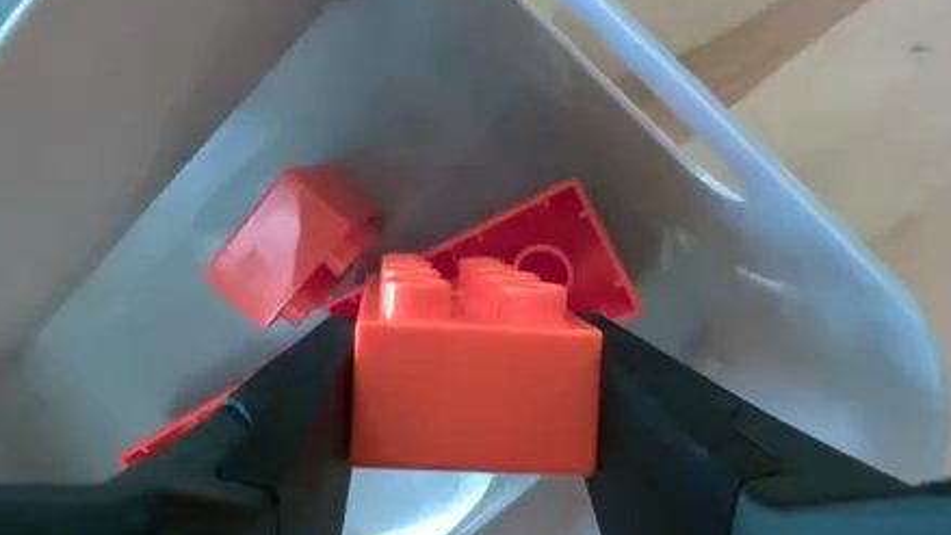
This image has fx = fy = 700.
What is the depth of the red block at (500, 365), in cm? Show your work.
True size ≈ 3.1 cm
Edge pixels: (353, 360), (598, 369)
Size in pixels = √((598 - 353)² + (369 - 360)²) = 245 px
Distance from the camera = focal length · true size / size in pixels = 700 · 3.1 / 245 = 8.9 cm
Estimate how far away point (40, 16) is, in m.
0.107
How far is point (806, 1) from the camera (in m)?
0.157
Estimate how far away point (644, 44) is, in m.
0.089
